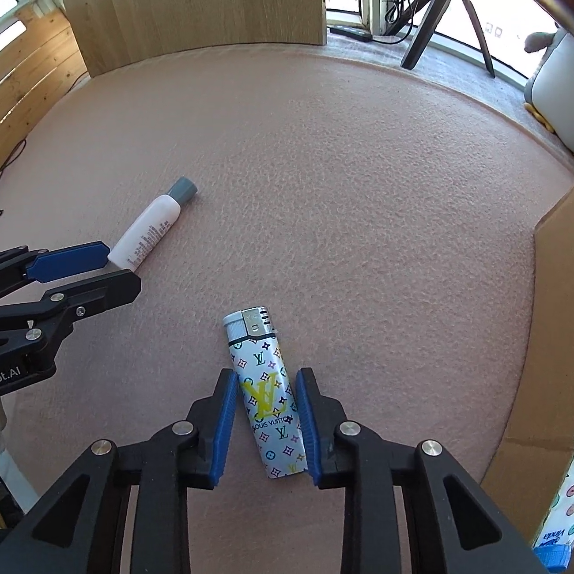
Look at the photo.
If the patterned lighter @ (264,392) tows the bottle @ (149,233) behind it, which way is the pair heading in the image, right or left? Answer: right
Which side edge of the image is the bottle @ (149,233) not close to, left or right? Answer: right
